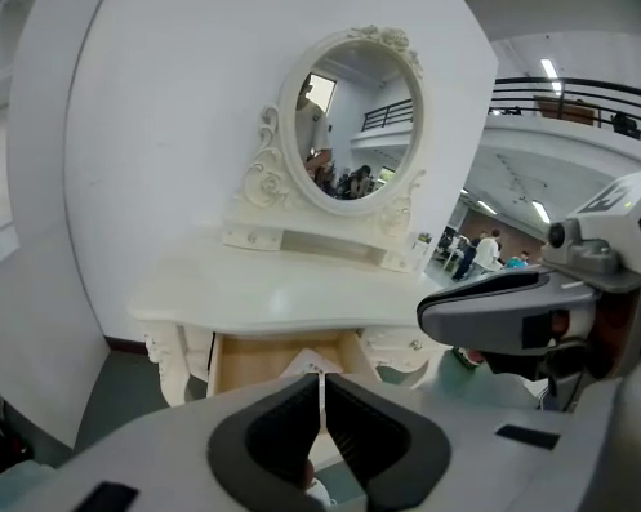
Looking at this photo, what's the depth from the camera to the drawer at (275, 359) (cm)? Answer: Around 38.9 centimetres.
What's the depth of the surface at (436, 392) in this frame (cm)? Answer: Estimated at 102.3 centimetres.
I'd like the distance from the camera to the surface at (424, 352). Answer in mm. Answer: Approximately 540 millimetres.
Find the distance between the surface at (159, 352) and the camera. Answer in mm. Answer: Its depth is about 299 millimetres.
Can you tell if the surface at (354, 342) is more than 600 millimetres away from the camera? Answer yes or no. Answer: no
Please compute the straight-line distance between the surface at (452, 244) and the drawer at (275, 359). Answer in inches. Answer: The distance is about 217.8 inches.
